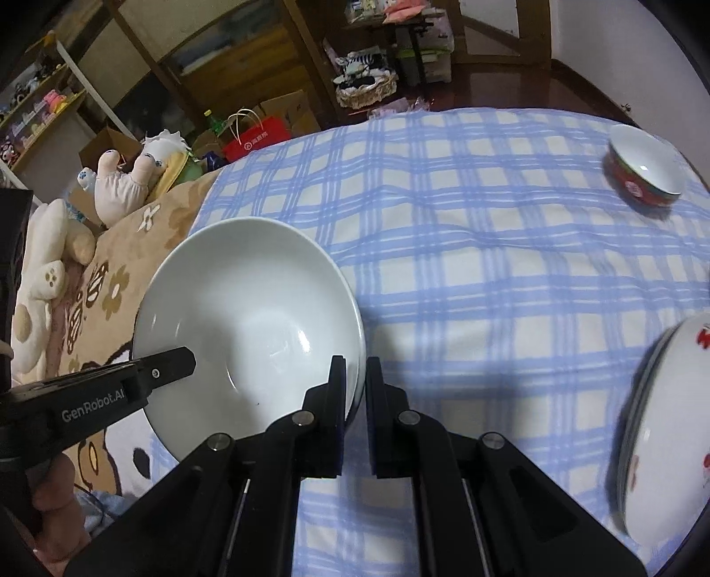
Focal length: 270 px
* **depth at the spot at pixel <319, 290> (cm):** 14.5
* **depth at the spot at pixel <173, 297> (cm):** 14.4
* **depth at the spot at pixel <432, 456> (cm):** 5.8
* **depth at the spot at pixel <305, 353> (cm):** 15.8
